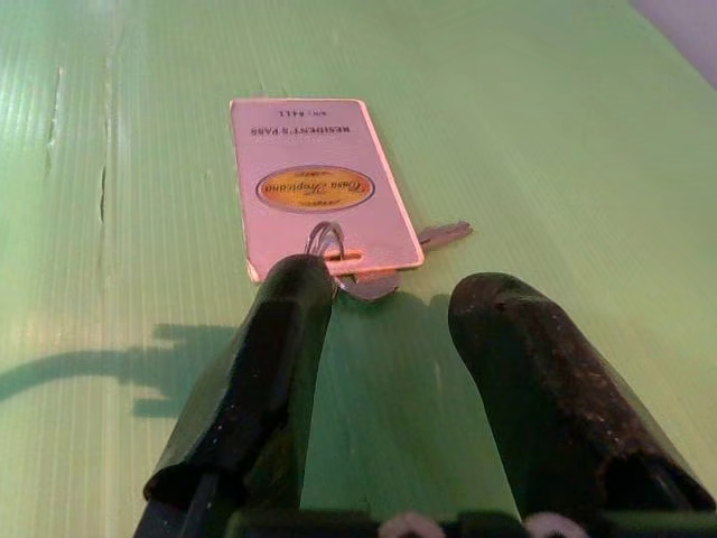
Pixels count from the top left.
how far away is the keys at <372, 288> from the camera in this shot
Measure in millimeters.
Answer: Around 128 mm.
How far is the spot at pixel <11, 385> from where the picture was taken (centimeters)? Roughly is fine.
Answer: Around 10 cm.
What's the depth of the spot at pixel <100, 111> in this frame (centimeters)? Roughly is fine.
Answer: Around 15 cm.
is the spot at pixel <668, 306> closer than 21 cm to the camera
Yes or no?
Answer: Yes.
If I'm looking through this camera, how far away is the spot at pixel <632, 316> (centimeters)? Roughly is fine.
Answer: Around 14 cm.
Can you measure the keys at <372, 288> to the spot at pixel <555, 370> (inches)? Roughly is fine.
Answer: Around 3 in.
